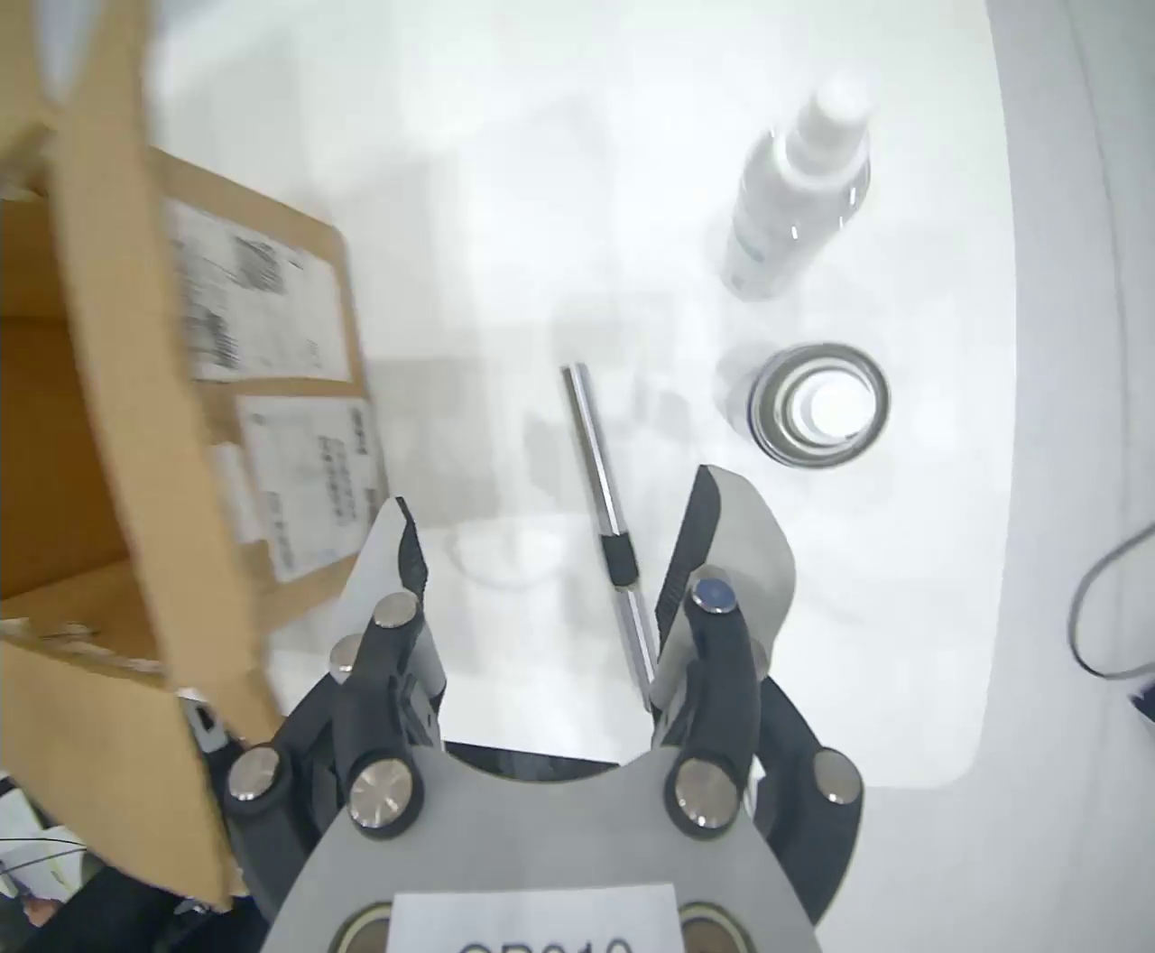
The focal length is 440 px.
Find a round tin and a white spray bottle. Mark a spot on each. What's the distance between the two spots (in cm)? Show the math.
Round tin: pixel (818, 407), depth ≈ 13.6 cm
White spray bottle: pixel (799, 207), depth ≈ 12.1 cm
Difference in the image plane ≈ 5.8 cm
Depth difference = 13.6 - 12.1 = 1.5 cm
Total distance = sqrt(difference in the image plane^2 + depth difference^2) = sqrt(5.8^2 + 1.5^2) = 6.0 cm
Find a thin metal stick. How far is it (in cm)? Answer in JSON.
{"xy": [598, 488], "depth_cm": 26.2}
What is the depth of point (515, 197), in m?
0.250
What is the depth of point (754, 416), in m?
0.158
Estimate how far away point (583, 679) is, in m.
0.300
